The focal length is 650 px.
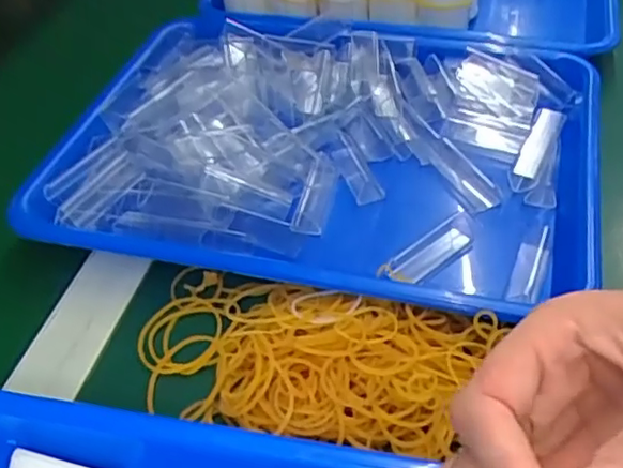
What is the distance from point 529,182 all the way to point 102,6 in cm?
136.4

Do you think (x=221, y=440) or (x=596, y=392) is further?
(x=221, y=440)

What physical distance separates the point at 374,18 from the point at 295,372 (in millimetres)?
314

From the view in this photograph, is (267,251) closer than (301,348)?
No

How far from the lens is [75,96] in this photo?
166.1cm

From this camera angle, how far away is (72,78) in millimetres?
1639

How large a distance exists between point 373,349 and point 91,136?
0.808 ft

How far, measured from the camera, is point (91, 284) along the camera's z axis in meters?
0.382

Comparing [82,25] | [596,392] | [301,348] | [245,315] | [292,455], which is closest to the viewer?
[596,392]

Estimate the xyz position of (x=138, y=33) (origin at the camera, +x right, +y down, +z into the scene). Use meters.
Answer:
(-0.377, -0.436, 1.473)

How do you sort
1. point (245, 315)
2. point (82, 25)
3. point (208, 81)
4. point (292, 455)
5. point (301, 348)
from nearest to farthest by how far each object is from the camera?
point (292, 455) → point (301, 348) → point (245, 315) → point (208, 81) → point (82, 25)

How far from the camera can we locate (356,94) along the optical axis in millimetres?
443

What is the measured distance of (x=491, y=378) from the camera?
0.185m

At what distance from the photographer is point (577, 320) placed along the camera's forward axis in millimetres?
191

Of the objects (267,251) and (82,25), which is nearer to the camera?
(267,251)

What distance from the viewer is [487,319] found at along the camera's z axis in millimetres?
311

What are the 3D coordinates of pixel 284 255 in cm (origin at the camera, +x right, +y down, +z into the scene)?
(-1.6, 1.2, 37.5)

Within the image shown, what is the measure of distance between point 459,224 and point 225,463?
19.8cm

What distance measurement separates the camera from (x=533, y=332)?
0.190 metres

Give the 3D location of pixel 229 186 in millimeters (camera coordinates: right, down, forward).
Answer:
(-47, -27, 383)

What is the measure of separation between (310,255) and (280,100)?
0.440ft

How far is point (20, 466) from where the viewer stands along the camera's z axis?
27.9 cm

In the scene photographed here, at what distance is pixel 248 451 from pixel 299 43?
12.33 inches
